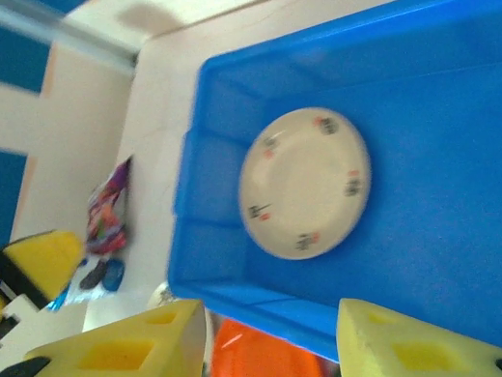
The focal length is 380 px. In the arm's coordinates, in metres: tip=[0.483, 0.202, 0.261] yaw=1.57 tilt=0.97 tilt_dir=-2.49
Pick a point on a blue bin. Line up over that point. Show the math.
Blue bin: pixel (454, 77)
Where the gripper would land: (491, 292)
Error right in the image ≈ -0.006 m
Error up in the image ≈ 0.170 m
Image right, in the arm's axes = (cos(yaw), sin(yaw)) = (cos(1.57), sin(1.57)) = (0.001, 1.000)
Image up, in the arm's axes = (-sin(yaw), cos(yaw)) = (-1.000, 0.001)
Move = error right × image right + error up × image up = -0.006 × (0.001, 1.000) + 0.170 × (-1.000, 0.001) = (-0.170, -0.006) m
Target = tip + move = (0.483, 0.202) + (-0.170, -0.006) = (0.313, 0.196) m
Distance to move = √((-0.170)² + (-0.006)²) = 0.170 m
Lined up before the move (within 0.02 m)? 0.170 ≥ 0.02, so no
